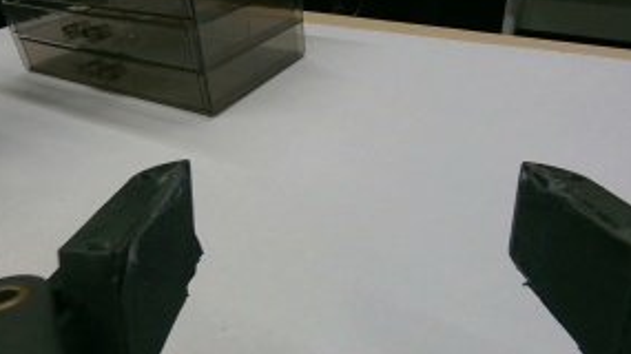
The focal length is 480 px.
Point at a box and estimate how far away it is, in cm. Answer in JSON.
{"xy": [153, 16], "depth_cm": 32.9}
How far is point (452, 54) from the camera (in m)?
0.432
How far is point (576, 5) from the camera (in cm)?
135.2
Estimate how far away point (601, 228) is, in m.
0.076
